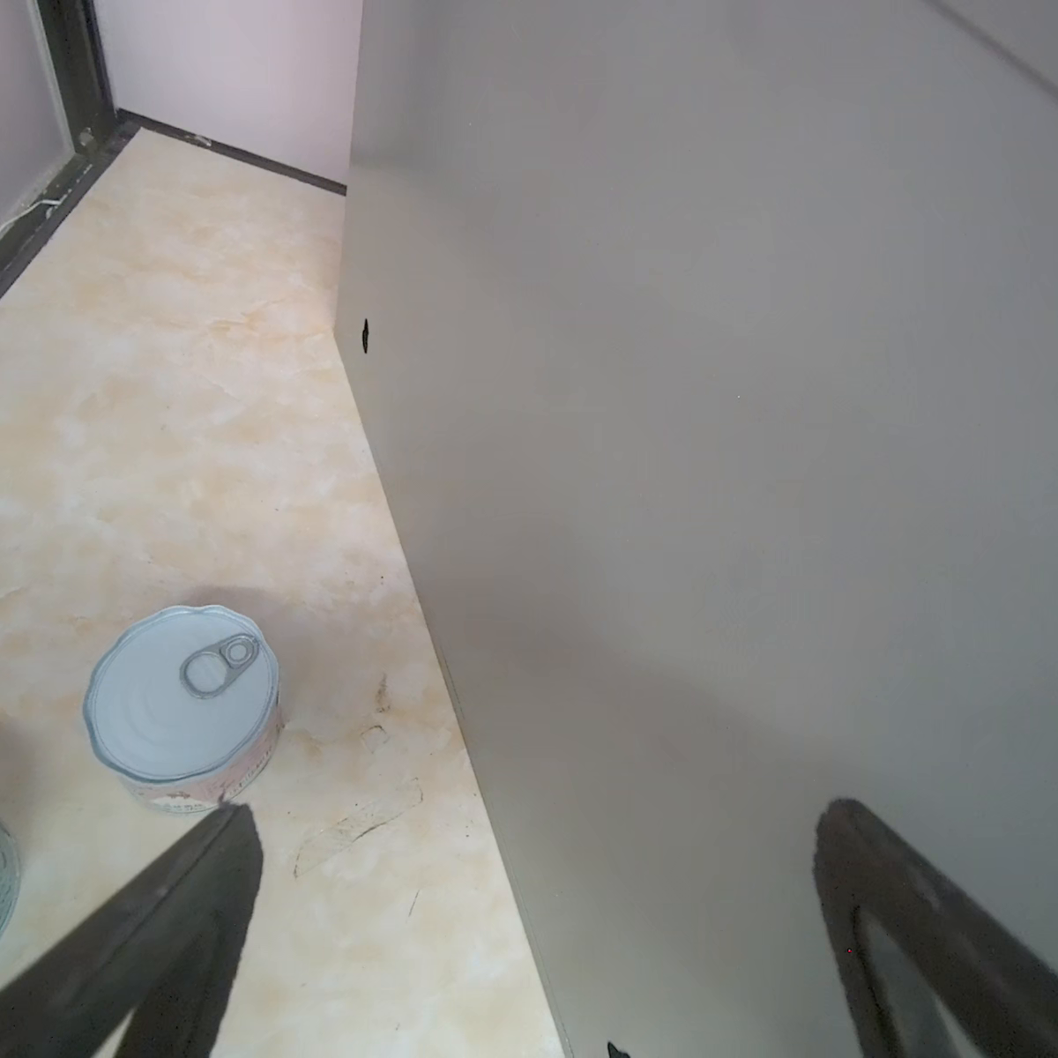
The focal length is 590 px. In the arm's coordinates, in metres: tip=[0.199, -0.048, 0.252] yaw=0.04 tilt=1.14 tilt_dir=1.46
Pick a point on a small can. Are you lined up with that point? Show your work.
Small can: at (183, 692)
Going straight down, the gripper lands at: (374, 938)
Gap right in the image: about -0.098 m
Gap up in the image: about 0.079 m
Image right, in the arm's axes = (cos(yaw), sin(yaw)) = (cos(0.04), sin(0.04)) = (0.999, 0.040)
Image up, in the arm's axes = (-sin(yaw), cos(yaw)) = (-0.040, 0.999)
Move = gap right * image right + gap up * image up = -0.098 * (0.999, 0.040) + 0.079 * (-0.040, 0.999) = (-0.101, 0.075) m
Goal = tip + move = (0.199, -0.048) + (-0.101, 0.075) = (0.098, 0.027) m
Length of the move = sqrt((-0.101)^2 + 0.075^2) = 0.126 m
Lined up (within 0.02 m)? 0.126 >= 0.02, so no
